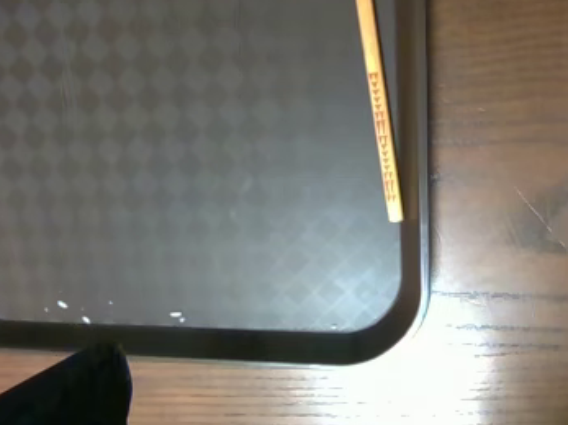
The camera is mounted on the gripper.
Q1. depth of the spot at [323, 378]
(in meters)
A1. 0.301

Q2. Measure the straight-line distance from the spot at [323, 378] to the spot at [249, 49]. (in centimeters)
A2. 18.1

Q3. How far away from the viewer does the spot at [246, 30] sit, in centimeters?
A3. 25.8

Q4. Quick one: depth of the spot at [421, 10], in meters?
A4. 0.230

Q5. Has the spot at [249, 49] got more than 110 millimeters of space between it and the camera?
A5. yes

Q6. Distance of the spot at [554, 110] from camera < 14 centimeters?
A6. no

